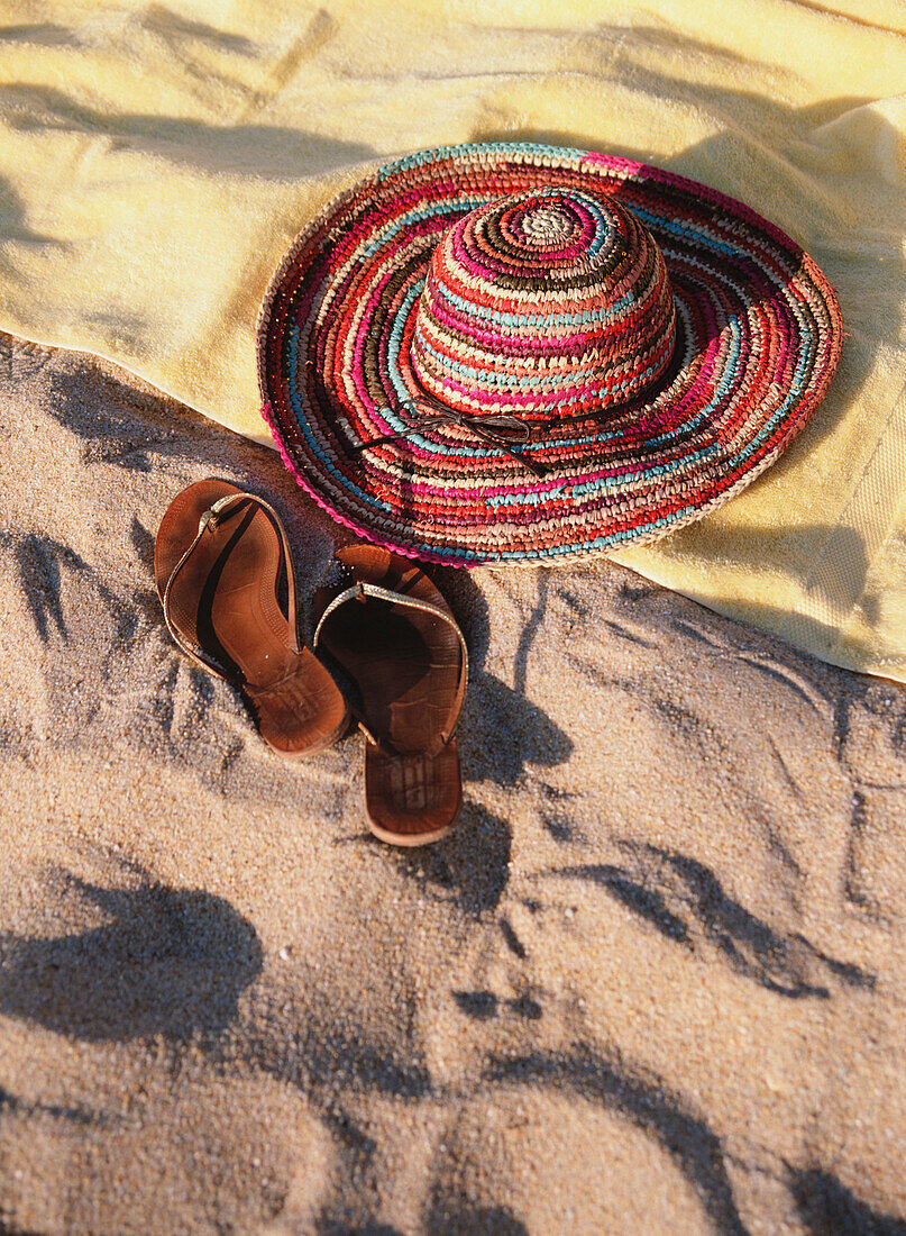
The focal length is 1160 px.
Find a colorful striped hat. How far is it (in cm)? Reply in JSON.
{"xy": [540, 355], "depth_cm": 84.4}
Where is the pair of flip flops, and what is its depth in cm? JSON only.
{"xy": [351, 638], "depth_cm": 87.0}
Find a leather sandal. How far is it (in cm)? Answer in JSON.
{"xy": [399, 689], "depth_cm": 83.7}
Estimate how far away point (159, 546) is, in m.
0.904
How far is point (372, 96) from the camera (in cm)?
121.5
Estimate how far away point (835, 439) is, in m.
0.936
